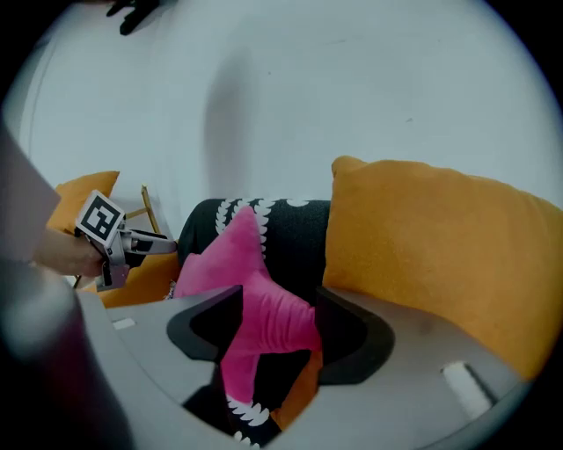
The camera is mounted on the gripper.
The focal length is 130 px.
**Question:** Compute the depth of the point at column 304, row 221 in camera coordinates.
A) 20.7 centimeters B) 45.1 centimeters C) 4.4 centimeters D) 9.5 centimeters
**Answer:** A

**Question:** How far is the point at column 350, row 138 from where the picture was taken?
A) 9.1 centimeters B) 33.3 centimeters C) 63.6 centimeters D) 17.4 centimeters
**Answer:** D

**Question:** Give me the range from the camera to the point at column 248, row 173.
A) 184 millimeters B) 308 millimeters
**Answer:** B

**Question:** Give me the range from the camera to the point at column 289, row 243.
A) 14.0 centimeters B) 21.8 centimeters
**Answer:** B

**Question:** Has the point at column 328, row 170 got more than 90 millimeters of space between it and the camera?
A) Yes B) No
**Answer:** A

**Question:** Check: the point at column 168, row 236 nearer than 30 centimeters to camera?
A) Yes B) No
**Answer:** B

